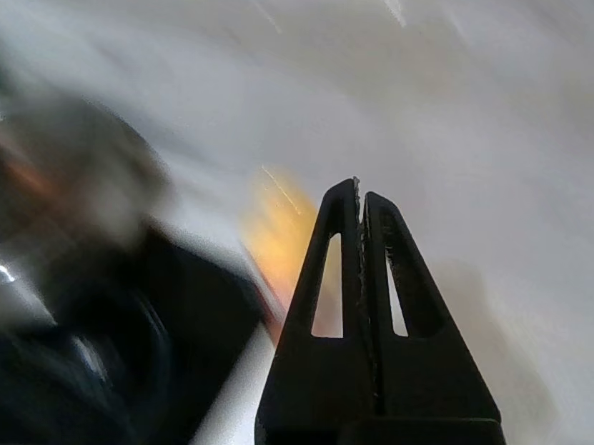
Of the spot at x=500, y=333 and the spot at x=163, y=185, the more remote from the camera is the spot at x=163, y=185.
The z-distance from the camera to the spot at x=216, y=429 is 419 millimetres.
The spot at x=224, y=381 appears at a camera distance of 443 millimetres.
